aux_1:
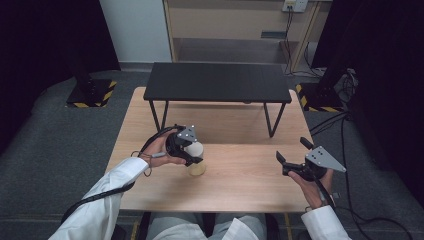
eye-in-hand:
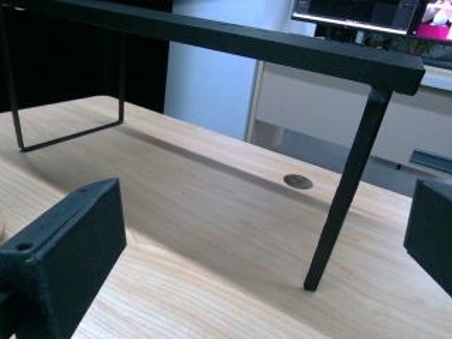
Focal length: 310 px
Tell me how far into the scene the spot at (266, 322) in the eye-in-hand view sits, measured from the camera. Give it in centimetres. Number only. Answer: 30.8
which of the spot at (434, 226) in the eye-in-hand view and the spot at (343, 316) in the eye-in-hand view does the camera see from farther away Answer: spot at (343, 316) in the eye-in-hand view
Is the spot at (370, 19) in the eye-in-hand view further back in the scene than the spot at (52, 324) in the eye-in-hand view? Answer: Yes
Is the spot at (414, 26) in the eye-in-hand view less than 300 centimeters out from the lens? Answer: Yes
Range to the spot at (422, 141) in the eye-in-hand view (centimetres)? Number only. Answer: 153.1
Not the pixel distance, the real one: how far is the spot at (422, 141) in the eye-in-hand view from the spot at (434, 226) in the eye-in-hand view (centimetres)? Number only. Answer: 173.9
